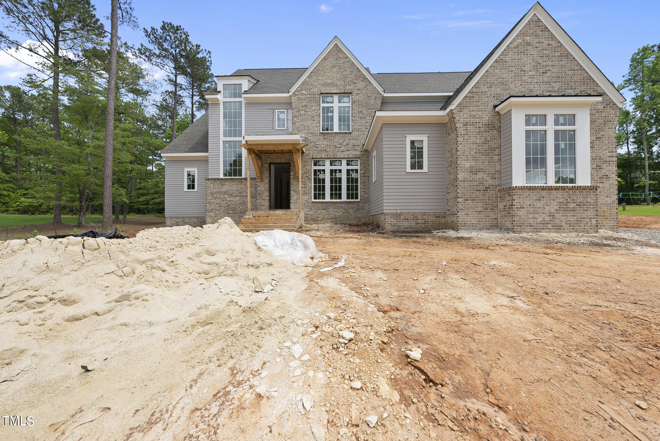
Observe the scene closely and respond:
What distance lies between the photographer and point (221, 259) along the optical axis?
15.1 feet

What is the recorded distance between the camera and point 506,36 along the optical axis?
9891mm

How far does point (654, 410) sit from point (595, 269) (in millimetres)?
3948

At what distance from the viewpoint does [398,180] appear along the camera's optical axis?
10680mm

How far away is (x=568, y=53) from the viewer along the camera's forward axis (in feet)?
32.2

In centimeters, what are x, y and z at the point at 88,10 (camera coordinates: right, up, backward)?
(-1376, 1192, -1498)

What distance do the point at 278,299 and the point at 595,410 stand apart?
3.03m

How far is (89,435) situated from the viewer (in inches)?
72.6

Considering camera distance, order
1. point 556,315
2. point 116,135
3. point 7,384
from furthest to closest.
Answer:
1. point 116,135
2. point 556,315
3. point 7,384

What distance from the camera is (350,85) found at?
14.3 m

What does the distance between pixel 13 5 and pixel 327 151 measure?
1708cm

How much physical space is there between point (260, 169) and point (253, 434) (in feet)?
45.2

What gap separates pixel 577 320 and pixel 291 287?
349 cm

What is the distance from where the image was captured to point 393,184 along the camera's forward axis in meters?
10.7

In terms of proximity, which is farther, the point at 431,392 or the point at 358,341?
the point at 358,341

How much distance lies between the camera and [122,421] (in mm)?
1925

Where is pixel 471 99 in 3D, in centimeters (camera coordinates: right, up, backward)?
(528, 451, -982)

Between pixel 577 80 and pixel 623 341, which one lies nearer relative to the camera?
pixel 623 341

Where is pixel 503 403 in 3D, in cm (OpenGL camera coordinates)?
(125, -132, -190)

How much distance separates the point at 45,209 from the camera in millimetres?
17906

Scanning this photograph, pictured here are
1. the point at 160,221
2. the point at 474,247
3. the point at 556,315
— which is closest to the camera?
the point at 556,315

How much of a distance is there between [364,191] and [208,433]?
42.7 feet

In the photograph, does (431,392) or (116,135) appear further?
(116,135)
